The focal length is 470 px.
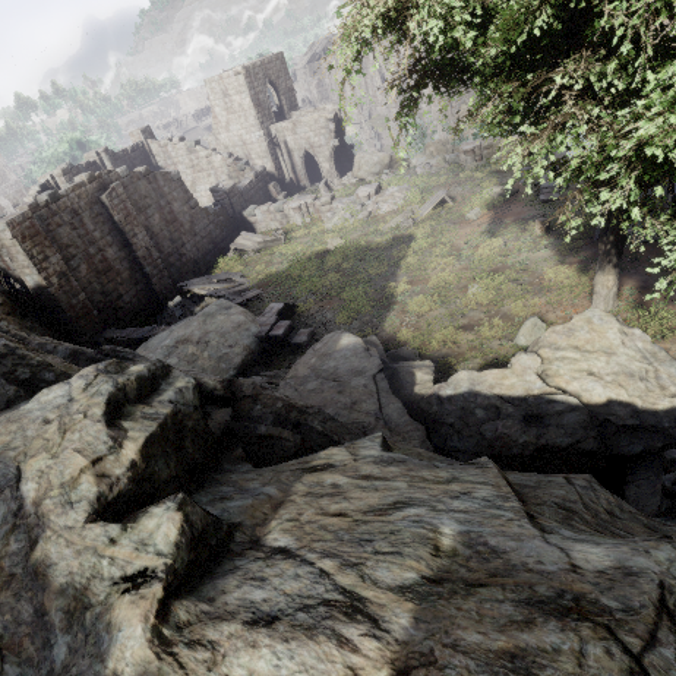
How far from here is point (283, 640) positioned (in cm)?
262

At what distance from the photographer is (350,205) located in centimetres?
2819

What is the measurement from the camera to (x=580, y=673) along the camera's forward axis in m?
2.19

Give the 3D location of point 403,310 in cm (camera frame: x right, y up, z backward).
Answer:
(234, 97, -1702)

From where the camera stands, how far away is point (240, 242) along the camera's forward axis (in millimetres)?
29186

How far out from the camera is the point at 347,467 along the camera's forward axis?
493 centimetres

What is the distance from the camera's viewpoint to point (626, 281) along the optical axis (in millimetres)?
14018

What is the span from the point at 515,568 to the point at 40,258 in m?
22.2

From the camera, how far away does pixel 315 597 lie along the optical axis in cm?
292

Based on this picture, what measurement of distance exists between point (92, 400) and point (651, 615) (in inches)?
218

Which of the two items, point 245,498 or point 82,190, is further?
point 82,190

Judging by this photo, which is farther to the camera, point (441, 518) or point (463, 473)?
point (463, 473)

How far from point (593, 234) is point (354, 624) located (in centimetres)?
1739

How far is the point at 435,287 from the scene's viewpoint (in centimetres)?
1754

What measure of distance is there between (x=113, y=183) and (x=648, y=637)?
26.0 meters

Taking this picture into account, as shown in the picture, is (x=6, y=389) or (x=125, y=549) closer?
(x=125, y=549)

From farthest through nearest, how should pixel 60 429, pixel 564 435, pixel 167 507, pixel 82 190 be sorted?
pixel 82 190 → pixel 564 435 → pixel 60 429 → pixel 167 507

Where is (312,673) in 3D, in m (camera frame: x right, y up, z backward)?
(-0.14, -1.76, -2.41)

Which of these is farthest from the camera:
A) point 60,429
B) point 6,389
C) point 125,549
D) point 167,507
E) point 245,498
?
point 6,389

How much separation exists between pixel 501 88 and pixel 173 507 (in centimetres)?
778

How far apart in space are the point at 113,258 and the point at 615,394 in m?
22.5

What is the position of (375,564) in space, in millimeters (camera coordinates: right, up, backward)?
(248, -1515, -3107)

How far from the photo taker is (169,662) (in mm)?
2699
